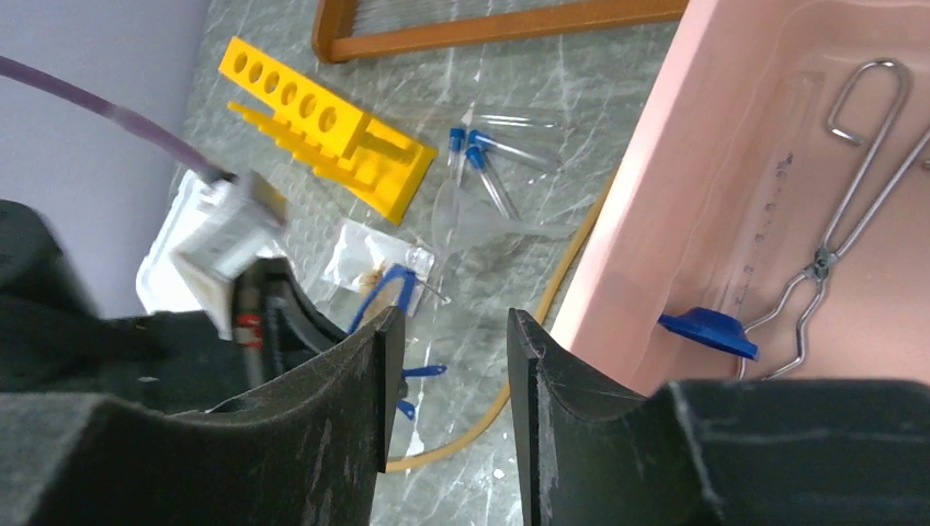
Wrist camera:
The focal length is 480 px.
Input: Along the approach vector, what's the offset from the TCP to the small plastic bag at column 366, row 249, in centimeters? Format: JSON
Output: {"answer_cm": 20.3}
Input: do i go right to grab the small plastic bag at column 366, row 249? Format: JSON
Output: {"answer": false}
